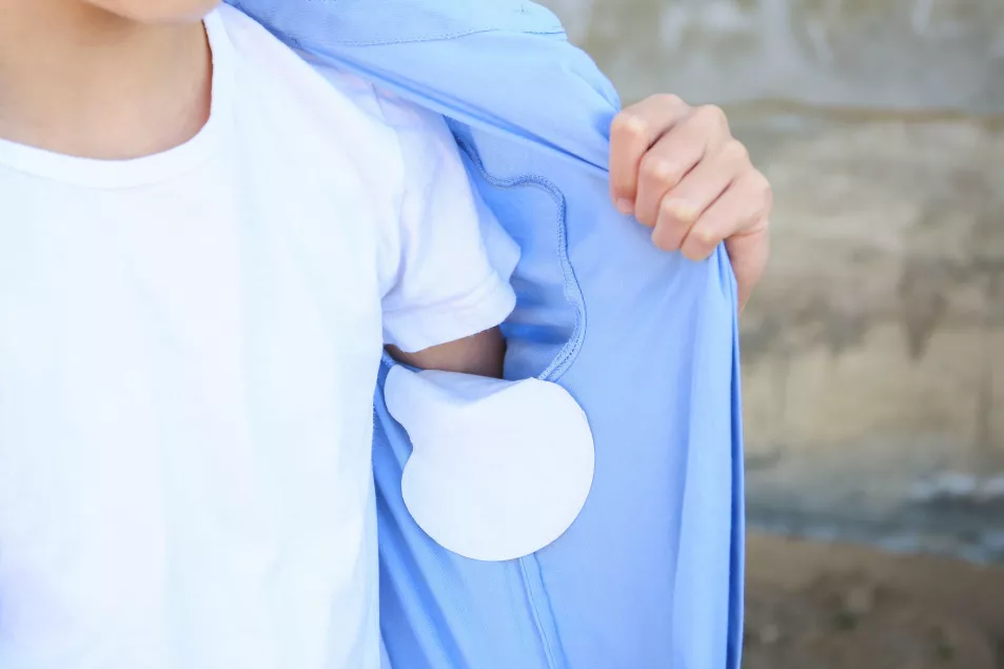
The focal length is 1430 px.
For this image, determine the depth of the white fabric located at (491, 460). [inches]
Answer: Relative to the camera, the white fabric located at (491, 460) sits at a depth of 38.7in.
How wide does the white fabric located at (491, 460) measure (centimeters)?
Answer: From the image, the width of the white fabric located at (491, 460) is estimated at 13.4cm.
